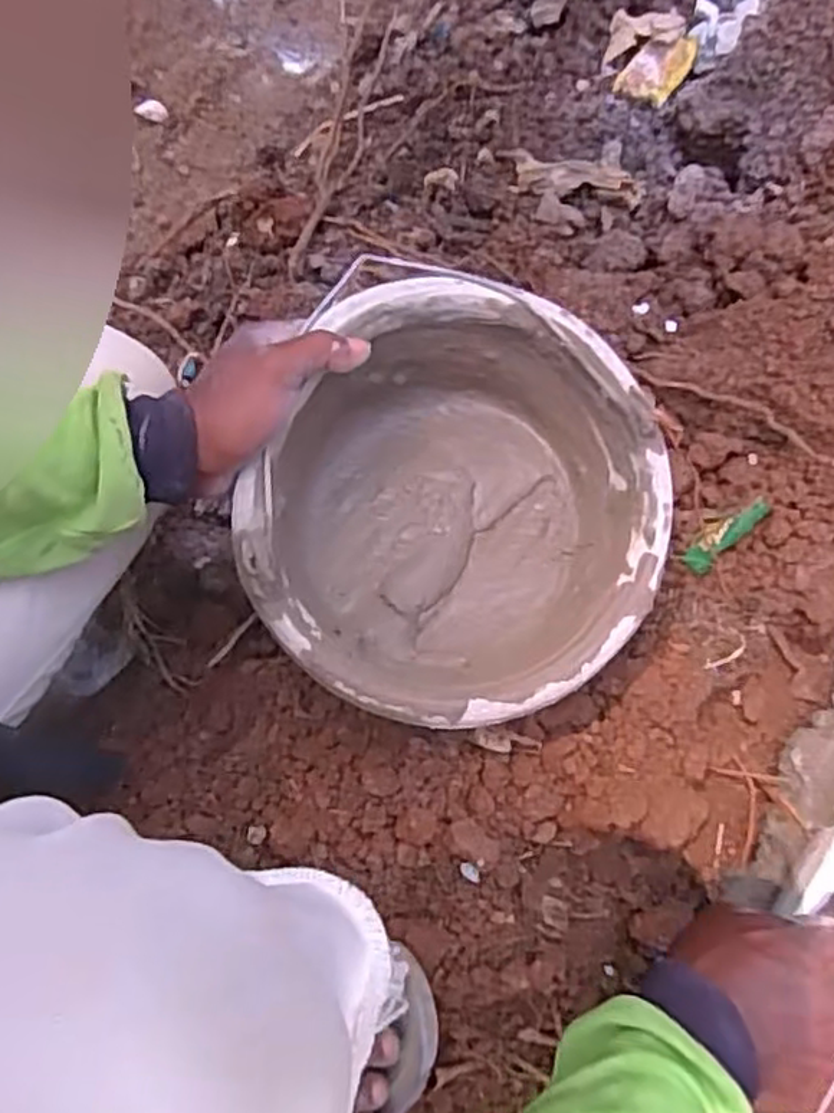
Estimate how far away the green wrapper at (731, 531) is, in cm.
65.3
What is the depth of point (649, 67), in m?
0.900
